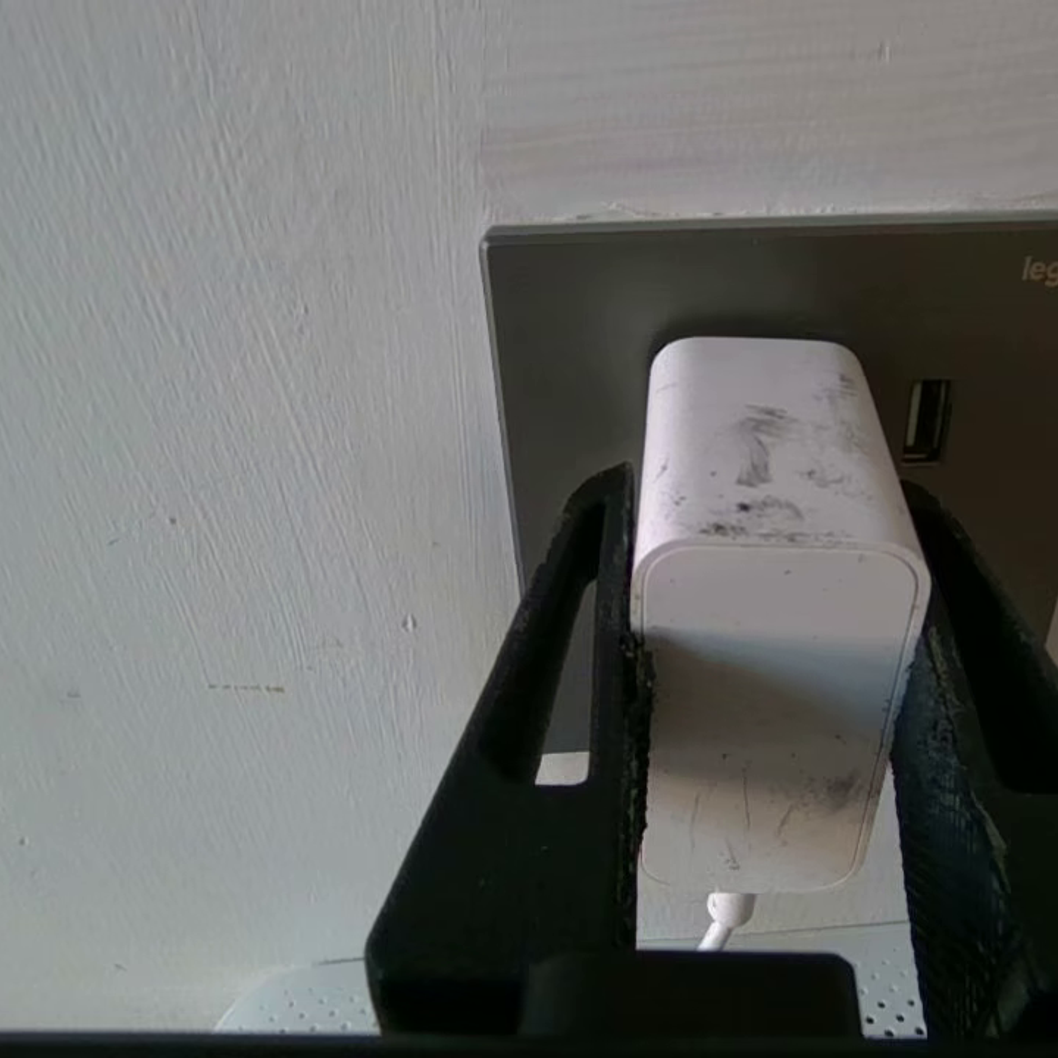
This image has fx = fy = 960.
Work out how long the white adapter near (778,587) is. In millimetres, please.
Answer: 70 mm.
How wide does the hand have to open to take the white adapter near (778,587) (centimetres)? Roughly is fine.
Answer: 3 cm.
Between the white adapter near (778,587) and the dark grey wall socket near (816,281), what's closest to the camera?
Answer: The white adapter.
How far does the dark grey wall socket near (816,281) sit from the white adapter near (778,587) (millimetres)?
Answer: 50 mm.
